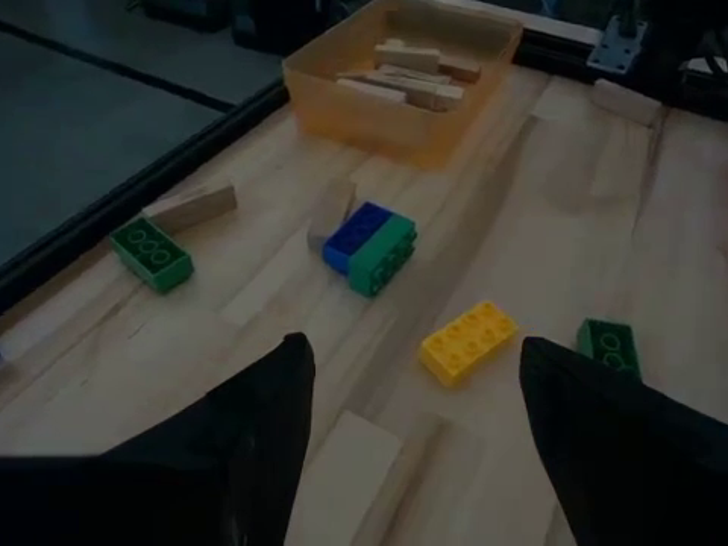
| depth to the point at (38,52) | 241.8 centimeters. |
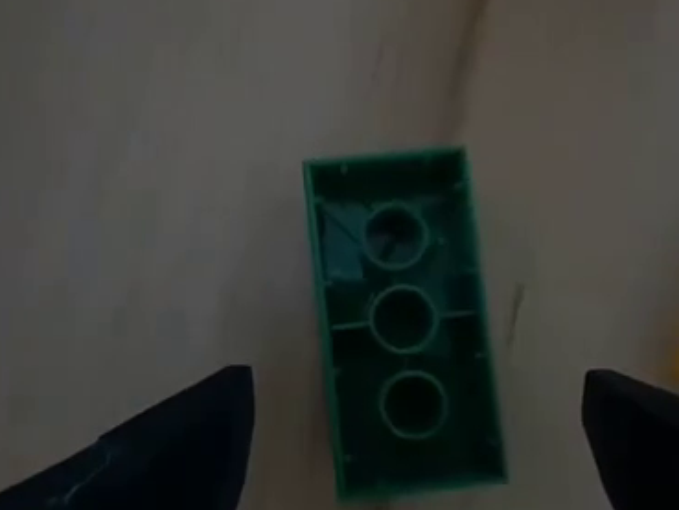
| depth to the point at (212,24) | 14.5 centimeters. |
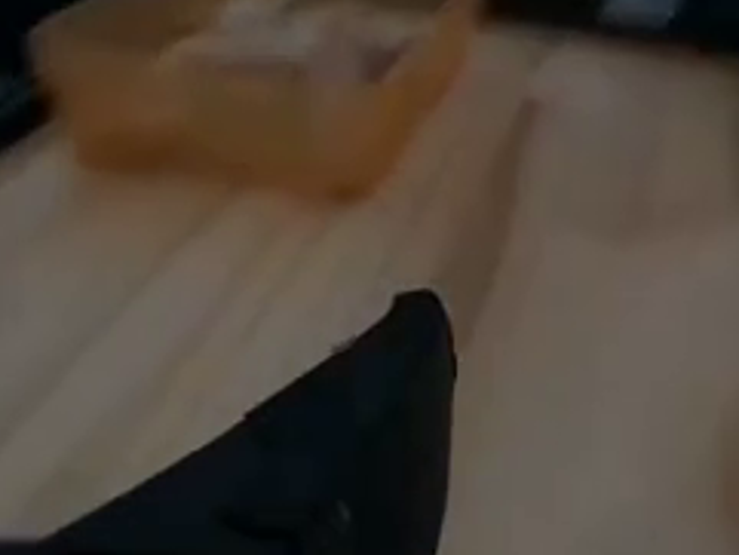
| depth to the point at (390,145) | 53.3 centimeters. |
